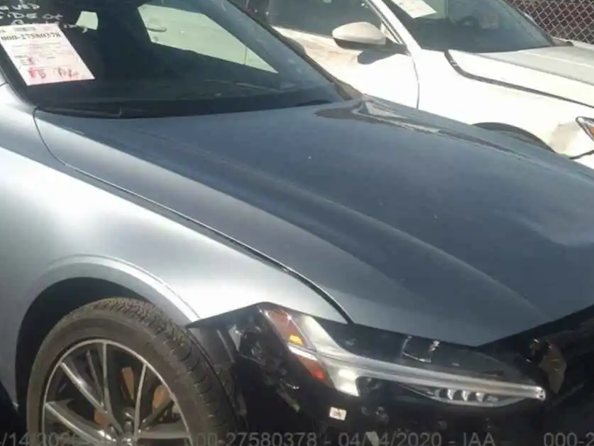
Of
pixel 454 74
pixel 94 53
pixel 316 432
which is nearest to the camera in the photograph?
pixel 316 432

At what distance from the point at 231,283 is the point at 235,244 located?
4.3 inches

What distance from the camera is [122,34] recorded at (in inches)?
148

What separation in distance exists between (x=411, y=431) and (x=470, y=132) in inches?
70.5

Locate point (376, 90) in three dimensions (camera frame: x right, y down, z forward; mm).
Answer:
(460, -779, 6274)

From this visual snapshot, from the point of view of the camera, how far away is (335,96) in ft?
13.2

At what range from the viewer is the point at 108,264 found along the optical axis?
2713 mm

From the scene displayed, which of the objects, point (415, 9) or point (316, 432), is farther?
point (415, 9)

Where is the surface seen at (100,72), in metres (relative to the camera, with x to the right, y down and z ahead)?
(-0.66, -0.51, 3.51)

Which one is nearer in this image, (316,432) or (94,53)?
(316,432)

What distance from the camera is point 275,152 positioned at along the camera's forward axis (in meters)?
3.20

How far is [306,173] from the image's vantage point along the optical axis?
3055mm

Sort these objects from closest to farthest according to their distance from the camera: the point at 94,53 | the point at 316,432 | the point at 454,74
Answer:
the point at 316,432 → the point at 94,53 → the point at 454,74

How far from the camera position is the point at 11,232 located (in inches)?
116

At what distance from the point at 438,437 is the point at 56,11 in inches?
81.2

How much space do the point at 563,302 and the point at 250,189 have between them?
2.75 ft

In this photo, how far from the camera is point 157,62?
376 centimetres

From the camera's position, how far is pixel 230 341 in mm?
2502

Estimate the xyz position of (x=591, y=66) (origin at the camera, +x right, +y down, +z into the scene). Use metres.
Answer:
(1.70, -0.92, 6.39)

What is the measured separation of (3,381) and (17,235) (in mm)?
472

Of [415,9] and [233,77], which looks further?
[415,9]

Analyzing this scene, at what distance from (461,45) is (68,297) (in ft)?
13.3

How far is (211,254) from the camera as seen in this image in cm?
259
